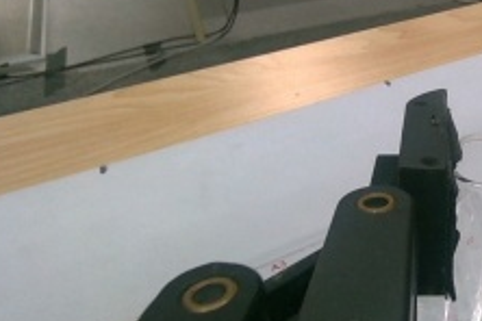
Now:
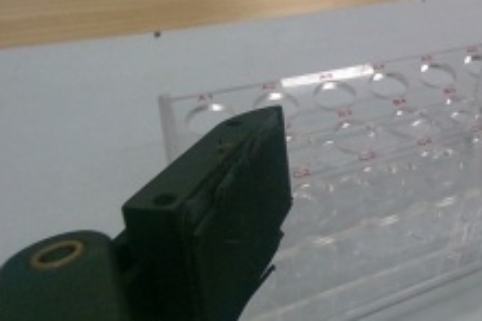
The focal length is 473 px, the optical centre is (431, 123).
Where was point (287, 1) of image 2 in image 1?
[245, 96]
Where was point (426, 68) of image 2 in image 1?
hidden
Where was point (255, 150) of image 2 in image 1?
on the gripper
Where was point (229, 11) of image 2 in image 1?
[182, 119]
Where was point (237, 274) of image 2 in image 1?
on the gripper
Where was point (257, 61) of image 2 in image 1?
[213, 191]
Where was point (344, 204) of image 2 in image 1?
out of view
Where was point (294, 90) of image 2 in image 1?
hidden
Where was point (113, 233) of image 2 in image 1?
out of view
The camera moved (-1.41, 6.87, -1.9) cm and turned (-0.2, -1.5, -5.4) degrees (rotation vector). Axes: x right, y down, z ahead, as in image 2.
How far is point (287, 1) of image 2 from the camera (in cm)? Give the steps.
In image 1: (245, 96)
Lens distortion: small
Without the rotation = (245, 96) rotated by (0.2, 1.5, 5.4) degrees = (262, 78)
Shift in y = 78 - 1 = 77 px
Pixels from centre = 78 - 123 = -45 px
Depth = (focal length × move down - pixels from centre × move ahead) / shift = (473 × 6.87 - (-45) × (-1.9)) / 77 = (3249.51 - 85.5) / 77 = 3164.01 / 77 = 41.1 cm
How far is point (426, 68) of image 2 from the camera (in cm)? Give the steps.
In image 1: hidden, so can't triangulate
Depth ≈ 21.8 cm
